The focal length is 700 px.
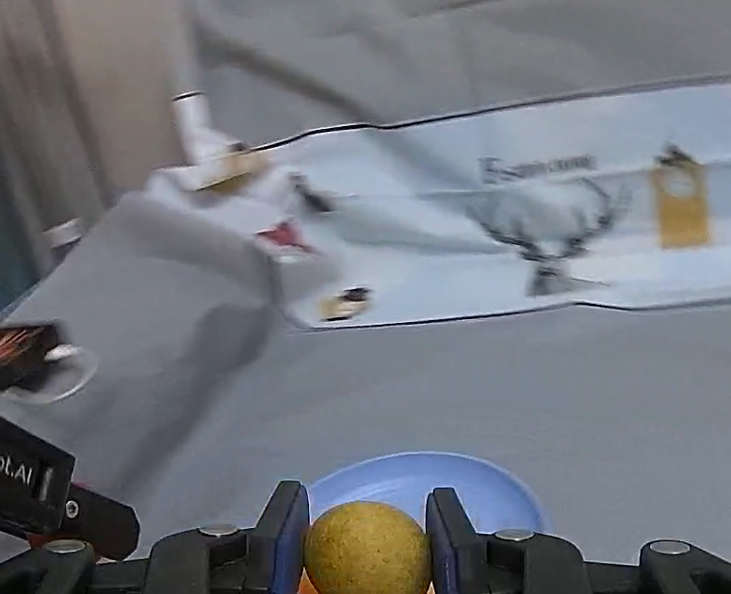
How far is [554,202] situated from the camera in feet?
2.508

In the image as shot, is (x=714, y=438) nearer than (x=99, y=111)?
Yes

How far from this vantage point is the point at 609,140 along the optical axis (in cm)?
72.2

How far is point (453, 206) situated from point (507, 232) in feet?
0.225

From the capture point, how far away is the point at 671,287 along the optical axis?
0.665 metres

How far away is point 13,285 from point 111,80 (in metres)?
0.400

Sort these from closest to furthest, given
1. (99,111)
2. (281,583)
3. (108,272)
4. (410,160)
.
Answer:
(281,583) < (108,272) < (410,160) < (99,111)

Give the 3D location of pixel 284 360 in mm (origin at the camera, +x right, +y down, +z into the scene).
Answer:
(-84, 65, 724)

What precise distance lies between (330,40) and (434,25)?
12.7cm

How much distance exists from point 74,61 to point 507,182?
82.3 centimetres

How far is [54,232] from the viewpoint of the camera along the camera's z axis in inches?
38.72

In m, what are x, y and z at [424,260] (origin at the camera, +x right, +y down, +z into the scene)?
(0.069, -0.043, 0.828)

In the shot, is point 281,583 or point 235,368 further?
point 235,368

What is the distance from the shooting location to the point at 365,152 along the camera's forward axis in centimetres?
81.3

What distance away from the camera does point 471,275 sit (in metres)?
0.793

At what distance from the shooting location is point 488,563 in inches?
3.94

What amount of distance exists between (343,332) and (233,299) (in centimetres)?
13.7

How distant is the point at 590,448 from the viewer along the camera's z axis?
0.510m

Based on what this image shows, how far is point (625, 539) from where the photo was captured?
0.422 m

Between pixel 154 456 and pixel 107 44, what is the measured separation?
0.835m

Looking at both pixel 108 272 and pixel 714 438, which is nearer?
pixel 714 438

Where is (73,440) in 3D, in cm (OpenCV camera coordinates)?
(-22.0, 10.5, 49.0)

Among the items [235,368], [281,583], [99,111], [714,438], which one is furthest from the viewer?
[99,111]
